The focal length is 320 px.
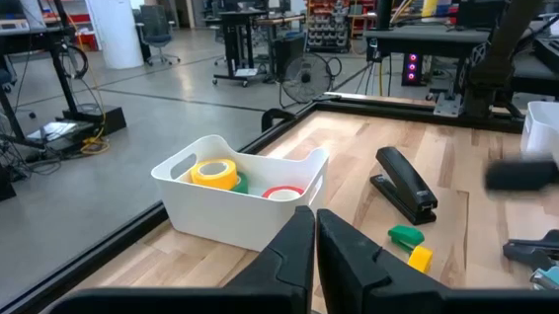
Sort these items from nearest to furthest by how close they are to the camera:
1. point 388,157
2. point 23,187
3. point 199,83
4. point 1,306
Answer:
point 1,306, point 388,157, point 23,187, point 199,83

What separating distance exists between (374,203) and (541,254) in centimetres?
18.9

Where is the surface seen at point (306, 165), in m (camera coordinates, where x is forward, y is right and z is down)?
(0.437, 0.037, 0.012)

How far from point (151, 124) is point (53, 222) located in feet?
5.145

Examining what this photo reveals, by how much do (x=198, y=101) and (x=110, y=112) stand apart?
1017 millimetres

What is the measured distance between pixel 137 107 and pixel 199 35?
3204mm

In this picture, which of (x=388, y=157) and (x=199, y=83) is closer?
(x=388, y=157)

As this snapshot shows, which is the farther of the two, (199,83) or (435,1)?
(199,83)

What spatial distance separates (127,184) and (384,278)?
241.0 cm

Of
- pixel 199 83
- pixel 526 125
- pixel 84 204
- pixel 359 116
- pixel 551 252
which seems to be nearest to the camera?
pixel 551 252

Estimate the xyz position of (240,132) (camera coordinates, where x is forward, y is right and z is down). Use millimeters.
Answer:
(2875, -348, -215)

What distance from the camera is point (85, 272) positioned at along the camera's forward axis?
0.345 m

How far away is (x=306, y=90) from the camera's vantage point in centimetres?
351.9

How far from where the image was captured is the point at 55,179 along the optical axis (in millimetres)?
2323

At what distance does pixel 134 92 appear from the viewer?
4.270m

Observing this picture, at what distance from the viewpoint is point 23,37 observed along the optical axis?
8.295 feet

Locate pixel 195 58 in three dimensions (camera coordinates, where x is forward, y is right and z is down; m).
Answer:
(5.569, -1.454, -1.691)

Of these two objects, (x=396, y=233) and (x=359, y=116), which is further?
(x=359, y=116)

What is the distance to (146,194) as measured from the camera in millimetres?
2100

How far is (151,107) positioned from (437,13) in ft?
10.690

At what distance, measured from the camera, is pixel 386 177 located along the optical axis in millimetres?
490

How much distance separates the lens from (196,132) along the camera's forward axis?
117.60 inches

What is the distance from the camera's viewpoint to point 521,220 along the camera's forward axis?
393 millimetres
